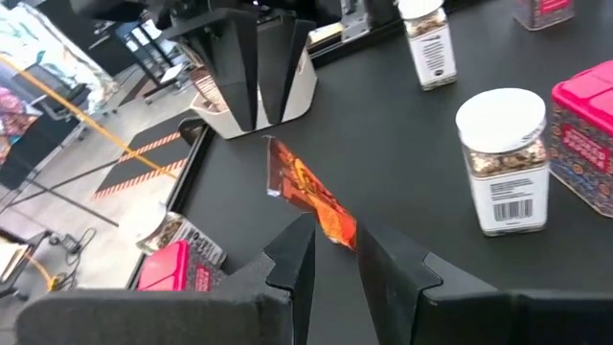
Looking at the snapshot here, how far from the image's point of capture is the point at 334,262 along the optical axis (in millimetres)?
290

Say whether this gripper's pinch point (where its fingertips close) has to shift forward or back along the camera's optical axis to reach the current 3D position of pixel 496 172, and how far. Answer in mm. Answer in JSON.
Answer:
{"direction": "forward", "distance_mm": 80}

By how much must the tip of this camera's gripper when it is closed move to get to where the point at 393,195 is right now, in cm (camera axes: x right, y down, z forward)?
(7.4, 0.0, 20.2)

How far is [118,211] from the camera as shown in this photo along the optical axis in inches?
101.12

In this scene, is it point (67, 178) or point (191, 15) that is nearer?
point (191, 15)

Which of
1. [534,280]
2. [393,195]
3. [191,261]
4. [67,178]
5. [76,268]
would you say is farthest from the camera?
[67,178]

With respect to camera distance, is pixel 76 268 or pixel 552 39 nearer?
pixel 552 39

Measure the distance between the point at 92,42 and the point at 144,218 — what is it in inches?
214.72

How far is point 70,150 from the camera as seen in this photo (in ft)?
15.247

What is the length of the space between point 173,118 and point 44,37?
8.699 ft

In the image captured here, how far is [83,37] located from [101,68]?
0.679m

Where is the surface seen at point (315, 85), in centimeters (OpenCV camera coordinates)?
(1.2, -15.7, 54.1)

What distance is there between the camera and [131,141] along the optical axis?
366.1 cm

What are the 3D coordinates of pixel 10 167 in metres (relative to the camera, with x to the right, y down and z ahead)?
(-3.907, -0.112, 4.017)

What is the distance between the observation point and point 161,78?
4.392m

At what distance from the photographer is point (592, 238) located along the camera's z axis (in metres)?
0.210

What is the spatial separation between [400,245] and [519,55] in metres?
0.398

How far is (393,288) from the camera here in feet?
0.242

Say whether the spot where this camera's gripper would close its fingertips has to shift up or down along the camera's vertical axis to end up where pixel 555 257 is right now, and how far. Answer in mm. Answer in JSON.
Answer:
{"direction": "down", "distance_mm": 37}

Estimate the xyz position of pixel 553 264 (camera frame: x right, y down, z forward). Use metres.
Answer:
(0.167, 0.060, 0.210)

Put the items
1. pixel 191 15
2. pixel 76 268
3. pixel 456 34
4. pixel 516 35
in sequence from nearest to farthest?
pixel 191 15 < pixel 516 35 < pixel 456 34 < pixel 76 268

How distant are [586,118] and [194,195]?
457mm

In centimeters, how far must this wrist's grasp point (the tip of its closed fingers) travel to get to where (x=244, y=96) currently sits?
12.3

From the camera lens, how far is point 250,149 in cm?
49.8

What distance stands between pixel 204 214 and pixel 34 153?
545.6cm

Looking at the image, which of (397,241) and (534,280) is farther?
(534,280)

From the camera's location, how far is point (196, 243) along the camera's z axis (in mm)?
322
